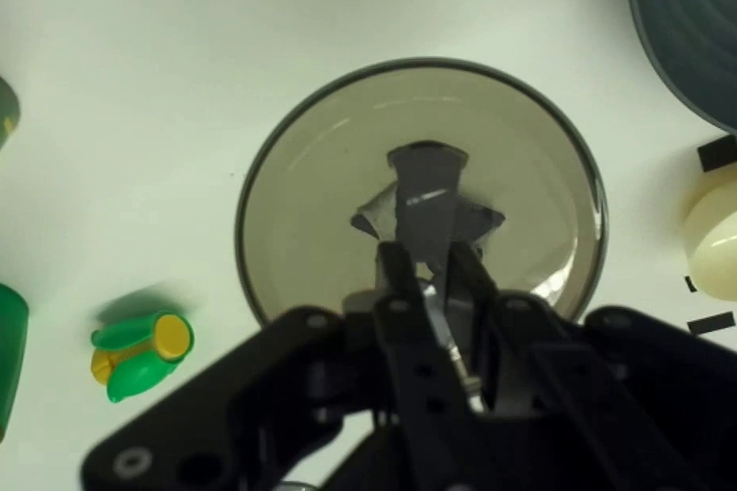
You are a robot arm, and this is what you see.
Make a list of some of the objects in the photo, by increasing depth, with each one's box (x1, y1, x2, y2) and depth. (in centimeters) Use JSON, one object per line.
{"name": "white plate", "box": [236, 59, 606, 321], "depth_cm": 17.9}
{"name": "green yellow plastic toy", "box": [92, 311, 194, 403], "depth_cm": 35.9}

